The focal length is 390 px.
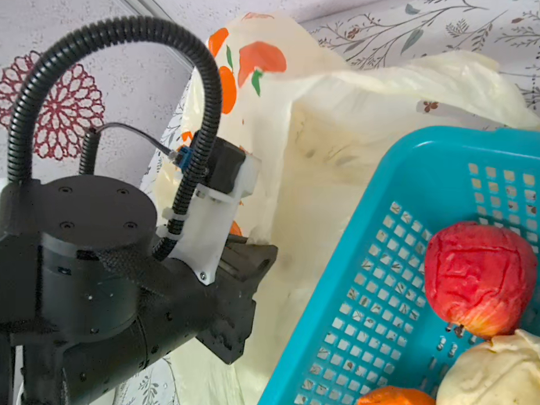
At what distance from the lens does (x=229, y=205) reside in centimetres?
26.8

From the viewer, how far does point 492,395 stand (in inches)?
8.25

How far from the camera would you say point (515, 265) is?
9.36 inches

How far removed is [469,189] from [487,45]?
19.5 cm

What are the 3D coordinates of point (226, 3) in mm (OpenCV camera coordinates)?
(-73, -316, 671)

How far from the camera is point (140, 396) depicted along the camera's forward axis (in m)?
0.488

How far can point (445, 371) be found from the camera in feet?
0.953

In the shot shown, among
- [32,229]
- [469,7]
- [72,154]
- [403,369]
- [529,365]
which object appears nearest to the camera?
[32,229]

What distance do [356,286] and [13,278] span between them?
0.198 meters

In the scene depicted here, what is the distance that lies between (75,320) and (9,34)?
2.030 feet

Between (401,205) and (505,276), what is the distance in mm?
75

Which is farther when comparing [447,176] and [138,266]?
[447,176]

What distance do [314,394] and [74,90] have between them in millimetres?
650

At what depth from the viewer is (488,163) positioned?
236 mm

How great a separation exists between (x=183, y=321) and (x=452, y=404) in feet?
0.562

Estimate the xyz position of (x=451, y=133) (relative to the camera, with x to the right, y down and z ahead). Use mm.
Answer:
(116, -41, 250)

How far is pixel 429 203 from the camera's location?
0.283m

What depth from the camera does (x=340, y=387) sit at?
27.3 cm

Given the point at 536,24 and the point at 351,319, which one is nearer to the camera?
the point at 351,319

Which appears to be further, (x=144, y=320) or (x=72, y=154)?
(x=72, y=154)

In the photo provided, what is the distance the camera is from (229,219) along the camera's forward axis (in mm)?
270

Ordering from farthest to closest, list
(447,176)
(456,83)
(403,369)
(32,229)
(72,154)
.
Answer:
(72,154) → (403,369) → (447,176) → (456,83) → (32,229)

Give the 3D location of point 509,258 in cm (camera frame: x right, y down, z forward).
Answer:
(14.8, 3.3, 24.0)
